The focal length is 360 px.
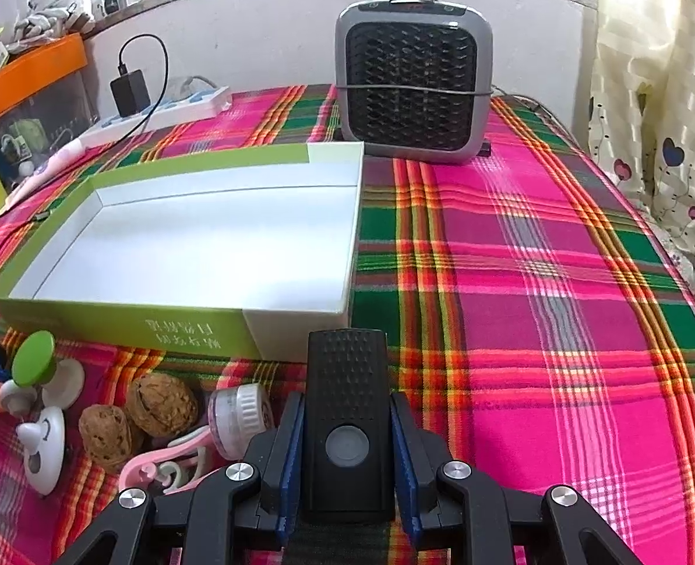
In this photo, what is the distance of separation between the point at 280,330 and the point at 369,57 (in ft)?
0.674

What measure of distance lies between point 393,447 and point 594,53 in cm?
66.4

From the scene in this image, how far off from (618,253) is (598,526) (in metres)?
0.216

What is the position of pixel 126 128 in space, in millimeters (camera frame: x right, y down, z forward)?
(-315, -230, 412)

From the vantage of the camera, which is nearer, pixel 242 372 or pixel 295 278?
pixel 242 372

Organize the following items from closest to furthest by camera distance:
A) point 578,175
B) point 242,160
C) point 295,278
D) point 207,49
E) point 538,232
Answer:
point 295,278 → point 538,232 → point 242,160 → point 578,175 → point 207,49

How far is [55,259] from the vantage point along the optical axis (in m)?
0.216

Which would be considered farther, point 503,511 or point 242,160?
point 242,160

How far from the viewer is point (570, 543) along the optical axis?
45 millimetres

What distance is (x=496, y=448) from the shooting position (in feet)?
0.392

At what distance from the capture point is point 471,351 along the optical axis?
0.152m

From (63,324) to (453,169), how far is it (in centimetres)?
29.0

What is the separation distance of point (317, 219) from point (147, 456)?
0.165m

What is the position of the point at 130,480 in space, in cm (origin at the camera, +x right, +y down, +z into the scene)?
(-8.1, 7.2, 10.0)

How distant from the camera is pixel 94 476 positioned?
4.39 inches

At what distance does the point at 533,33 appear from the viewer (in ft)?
1.403

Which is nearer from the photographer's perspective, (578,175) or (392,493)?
(392,493)

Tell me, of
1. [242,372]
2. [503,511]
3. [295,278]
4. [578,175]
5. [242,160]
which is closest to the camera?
[503,511]

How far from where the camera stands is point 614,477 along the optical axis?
101 mm

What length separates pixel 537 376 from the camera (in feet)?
0.459

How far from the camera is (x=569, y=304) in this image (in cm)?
16.7

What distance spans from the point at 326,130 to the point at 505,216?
0.660 ft

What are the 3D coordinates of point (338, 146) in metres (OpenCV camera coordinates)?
(-0.006, -0.090, 0.226)
